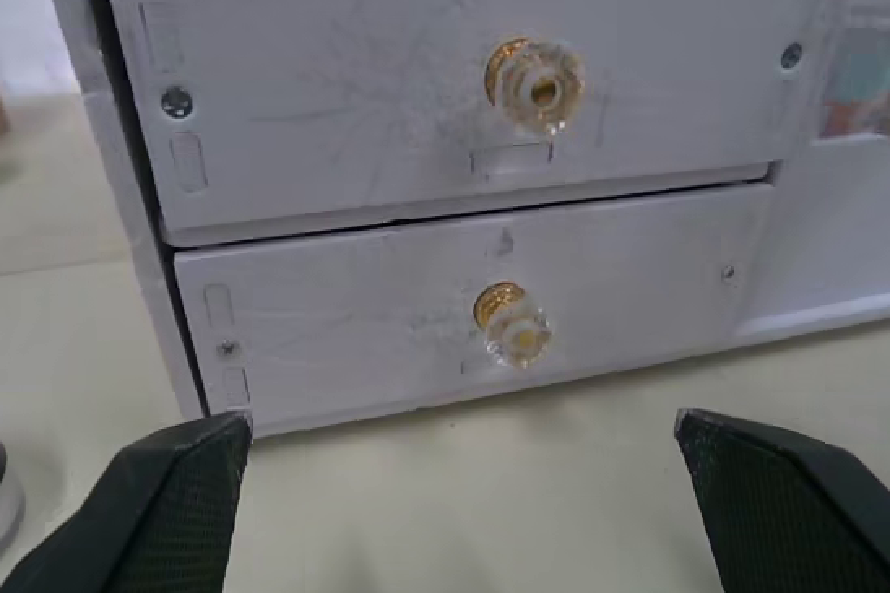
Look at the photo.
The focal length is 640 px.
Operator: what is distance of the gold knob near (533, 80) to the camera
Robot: 13.3 centimeters
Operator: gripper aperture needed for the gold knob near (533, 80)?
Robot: 2.1 centimeters
